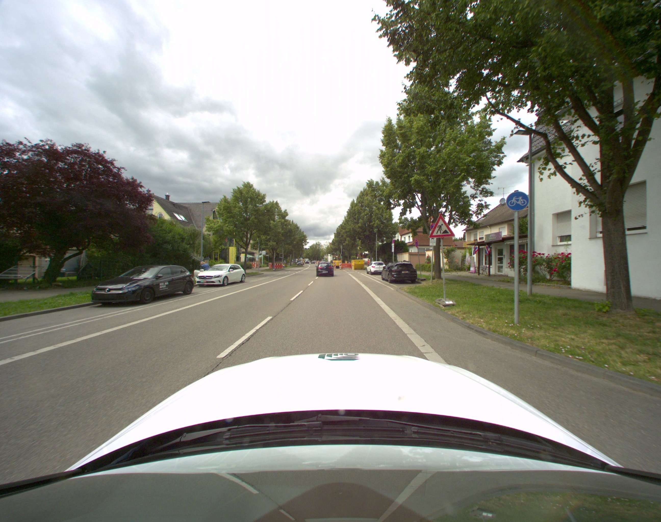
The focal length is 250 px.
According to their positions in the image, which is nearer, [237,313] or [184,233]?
[237,313]

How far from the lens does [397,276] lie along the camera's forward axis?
51.6 feet

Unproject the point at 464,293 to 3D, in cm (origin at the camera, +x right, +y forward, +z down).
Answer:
(534, 1025, 138)

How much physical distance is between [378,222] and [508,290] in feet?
97.1

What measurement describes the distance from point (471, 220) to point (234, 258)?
1544 inches

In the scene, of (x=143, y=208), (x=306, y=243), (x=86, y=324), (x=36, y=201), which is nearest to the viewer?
(x=86, y=324)

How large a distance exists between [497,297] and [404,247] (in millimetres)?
34712

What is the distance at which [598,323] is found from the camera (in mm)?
5304

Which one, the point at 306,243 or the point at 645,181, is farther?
the point at 306,243

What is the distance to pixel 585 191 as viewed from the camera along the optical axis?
6.11 meters

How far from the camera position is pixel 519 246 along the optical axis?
17.1m

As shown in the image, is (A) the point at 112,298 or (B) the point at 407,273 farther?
(B) the point at 407,273

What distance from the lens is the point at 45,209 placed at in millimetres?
12600

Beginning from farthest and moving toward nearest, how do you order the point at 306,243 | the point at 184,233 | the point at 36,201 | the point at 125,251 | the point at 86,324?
1. the point at 306,243
2. the point at 184,233
3. the point at 125,251
4. the point at 36,201
5. the point at 86,324

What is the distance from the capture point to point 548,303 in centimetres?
739

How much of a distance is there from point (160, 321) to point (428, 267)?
24.6m

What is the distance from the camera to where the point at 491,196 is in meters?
15.0

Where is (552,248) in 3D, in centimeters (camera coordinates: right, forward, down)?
(1185, 1350, -59)

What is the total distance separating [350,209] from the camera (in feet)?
134

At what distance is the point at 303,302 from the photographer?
9135mm

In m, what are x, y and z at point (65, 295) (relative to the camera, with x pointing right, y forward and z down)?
(-11.05, 10.12, 1.45)

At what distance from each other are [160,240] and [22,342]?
1632 centimetres

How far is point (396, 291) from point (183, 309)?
8.89 meters
